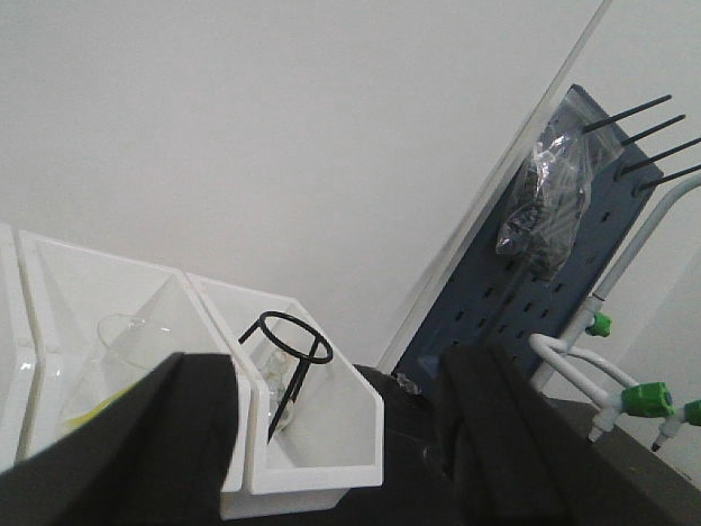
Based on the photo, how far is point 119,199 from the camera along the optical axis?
579 mm

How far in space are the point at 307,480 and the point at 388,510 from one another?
0.628ft

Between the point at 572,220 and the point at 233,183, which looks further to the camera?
the point at 572,220

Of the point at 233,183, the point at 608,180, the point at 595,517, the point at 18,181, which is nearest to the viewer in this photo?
the point at 595,517

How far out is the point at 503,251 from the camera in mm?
814

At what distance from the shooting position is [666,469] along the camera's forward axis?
4.210 feet

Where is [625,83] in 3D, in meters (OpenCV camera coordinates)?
(0.433, -0.283, 0.883)

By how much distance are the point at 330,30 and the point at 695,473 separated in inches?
47.81

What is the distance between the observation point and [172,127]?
0.572m

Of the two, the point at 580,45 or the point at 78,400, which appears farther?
the point at 580,45

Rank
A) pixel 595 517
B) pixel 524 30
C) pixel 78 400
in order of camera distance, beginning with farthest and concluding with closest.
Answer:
pixel 524 30
pixel 78 400
pixel 595 517

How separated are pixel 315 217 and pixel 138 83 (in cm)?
28.7

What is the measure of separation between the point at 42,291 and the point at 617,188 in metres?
0.895

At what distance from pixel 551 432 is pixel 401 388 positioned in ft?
2.799

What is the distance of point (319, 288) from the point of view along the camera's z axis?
0.815 meters

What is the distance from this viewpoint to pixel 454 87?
2.488 feet

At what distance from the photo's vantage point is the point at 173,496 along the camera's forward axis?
7.3 centimetres

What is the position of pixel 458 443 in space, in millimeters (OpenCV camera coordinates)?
(18, 30, 96)

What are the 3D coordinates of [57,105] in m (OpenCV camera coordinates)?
(-0.269, -0.145, 0.504)

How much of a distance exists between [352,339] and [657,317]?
80.4 centimetres

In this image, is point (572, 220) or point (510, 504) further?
point (572, 220)

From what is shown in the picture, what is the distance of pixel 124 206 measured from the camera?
1.919 feet

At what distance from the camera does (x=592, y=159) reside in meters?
0.893
